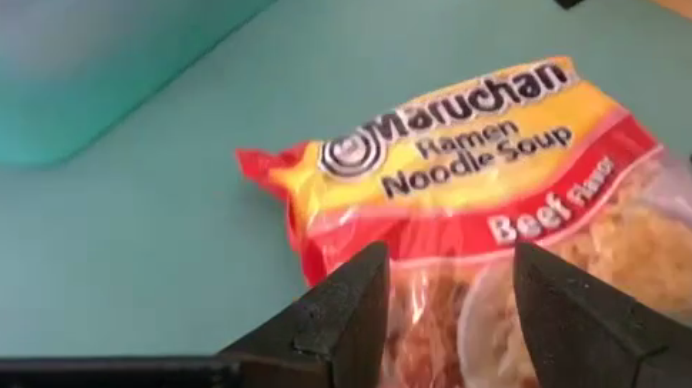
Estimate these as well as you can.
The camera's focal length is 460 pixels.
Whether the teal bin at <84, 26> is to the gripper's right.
no
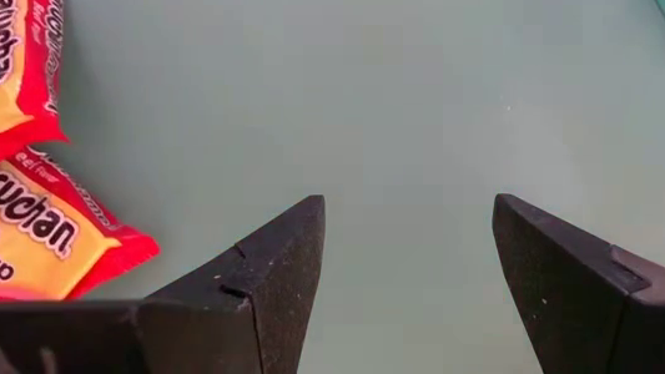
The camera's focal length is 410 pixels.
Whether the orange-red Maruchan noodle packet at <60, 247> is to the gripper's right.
no
